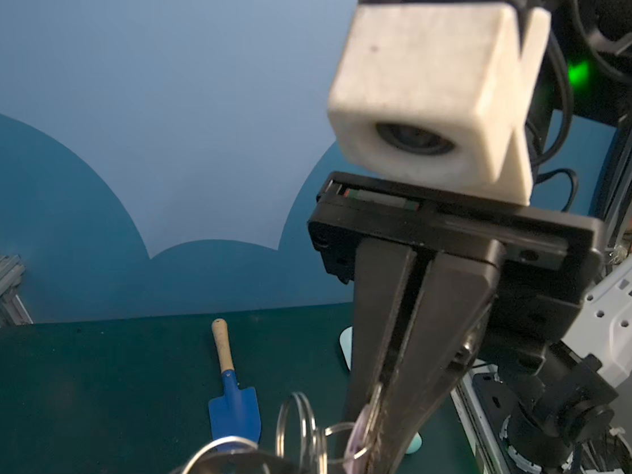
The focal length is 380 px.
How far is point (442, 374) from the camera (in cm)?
13.1
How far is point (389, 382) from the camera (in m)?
0.13
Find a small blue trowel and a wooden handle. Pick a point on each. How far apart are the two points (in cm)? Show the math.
Small blue trowel: at (233, 410), depth ≈ 47.7 cm
Wooden handle: at (219, 323), depth ≈ 56.9 cm
Difference in the image plane ≈ 9.9 cm
Depth difference = 56.9 - 47.7 = 9.2 cm
Straight-line distance = √(difference in the image plane² + depth difference²) = √(9.9² + 9.2²) = 13.5 cm
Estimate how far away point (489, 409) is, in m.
0.47
